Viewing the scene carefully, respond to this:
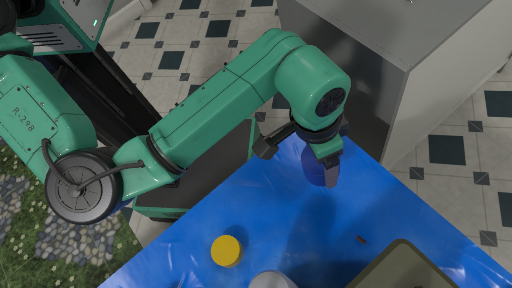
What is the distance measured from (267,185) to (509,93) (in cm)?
129.2

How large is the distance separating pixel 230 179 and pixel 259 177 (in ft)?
0.21

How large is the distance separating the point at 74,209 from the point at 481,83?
150.8 cm

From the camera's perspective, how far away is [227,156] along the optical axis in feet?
4.21

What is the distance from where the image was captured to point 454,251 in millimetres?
585

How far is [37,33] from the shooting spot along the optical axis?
1.773ft

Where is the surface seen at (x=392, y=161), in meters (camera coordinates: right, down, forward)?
(0.515, 0.066, 1.290)

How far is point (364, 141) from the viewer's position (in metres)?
1.08

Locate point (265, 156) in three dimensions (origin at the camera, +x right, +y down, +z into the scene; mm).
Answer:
(12, 16, 450)

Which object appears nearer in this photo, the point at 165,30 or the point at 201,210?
the point at 201,210

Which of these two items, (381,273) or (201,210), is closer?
(381,273)

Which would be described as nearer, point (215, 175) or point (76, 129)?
point (76, 129)

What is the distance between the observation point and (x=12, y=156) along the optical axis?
5.970 feet

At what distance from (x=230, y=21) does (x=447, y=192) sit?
1400 millimetres

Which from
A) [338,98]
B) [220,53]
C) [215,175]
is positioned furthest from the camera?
[220,53]

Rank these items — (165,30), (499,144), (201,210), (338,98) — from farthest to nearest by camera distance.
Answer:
(165,30) → (499,144) → (201,210) → (338,98)

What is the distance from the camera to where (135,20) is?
2.12 metres

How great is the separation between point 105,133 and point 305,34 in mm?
602

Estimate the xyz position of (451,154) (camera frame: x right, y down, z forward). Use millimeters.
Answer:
(777, 42, 1360)

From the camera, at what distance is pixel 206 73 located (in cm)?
180.9

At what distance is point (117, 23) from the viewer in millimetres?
2071

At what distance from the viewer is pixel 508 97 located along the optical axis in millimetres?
1419

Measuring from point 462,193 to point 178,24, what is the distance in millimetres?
1693
